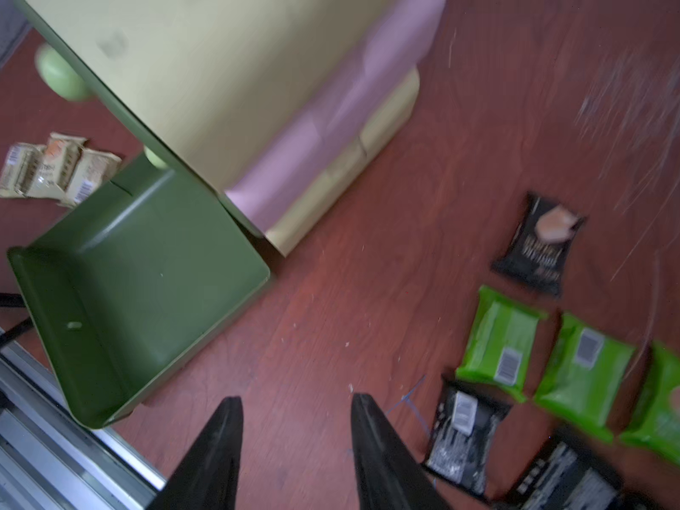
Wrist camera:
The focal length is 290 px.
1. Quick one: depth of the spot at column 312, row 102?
approx. 14.4 centimetres
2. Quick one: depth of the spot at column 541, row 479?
approx. 25.5 centimetres
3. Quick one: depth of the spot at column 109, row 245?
approx. 30.3 centimetres
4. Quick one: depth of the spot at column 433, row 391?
approx. 27.7 centimetres
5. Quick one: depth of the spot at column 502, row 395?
approx. 27.3 centimetres
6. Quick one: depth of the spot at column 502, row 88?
approx. 34.7 centimetres
